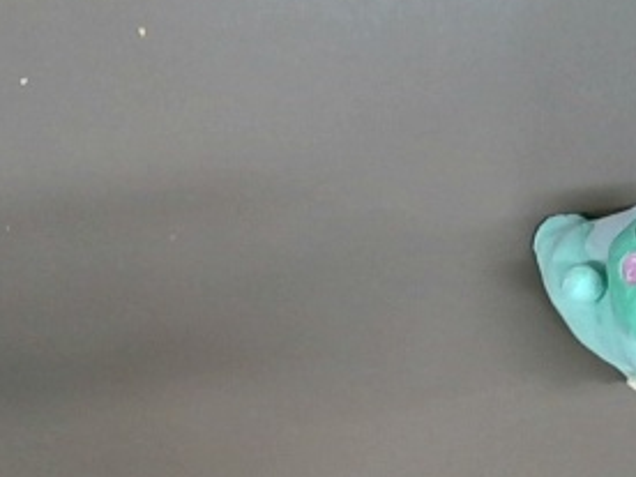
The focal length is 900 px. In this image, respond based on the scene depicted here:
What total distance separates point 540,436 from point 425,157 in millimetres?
219

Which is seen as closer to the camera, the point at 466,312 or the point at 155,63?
the point at 155,63

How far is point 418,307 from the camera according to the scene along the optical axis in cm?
61.4

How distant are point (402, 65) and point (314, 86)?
0.06 metres

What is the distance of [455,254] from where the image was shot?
0.61 meters

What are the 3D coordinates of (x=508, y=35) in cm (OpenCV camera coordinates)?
(12.0, -12.7, 57.9)

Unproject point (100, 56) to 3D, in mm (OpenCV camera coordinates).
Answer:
(-139, -116, 573)

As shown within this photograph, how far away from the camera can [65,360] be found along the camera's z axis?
2.015 feet

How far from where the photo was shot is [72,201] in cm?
59.1

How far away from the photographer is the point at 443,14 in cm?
57.5

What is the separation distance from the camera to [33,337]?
0.61 m

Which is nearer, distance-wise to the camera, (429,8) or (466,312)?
(429,8)

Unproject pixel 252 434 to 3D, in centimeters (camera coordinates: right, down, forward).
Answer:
(-4.7, 14.1, 63.0)

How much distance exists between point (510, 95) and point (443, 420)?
22.9cm

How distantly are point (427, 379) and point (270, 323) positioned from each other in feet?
0.38

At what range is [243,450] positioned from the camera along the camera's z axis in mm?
633

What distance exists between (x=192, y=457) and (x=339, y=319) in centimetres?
14.8

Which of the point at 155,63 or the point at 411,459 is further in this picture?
the point at 411,459

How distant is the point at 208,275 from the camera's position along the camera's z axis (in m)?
0.60

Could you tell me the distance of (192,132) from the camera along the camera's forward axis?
0.58 meters

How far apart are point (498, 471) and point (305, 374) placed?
160 mm
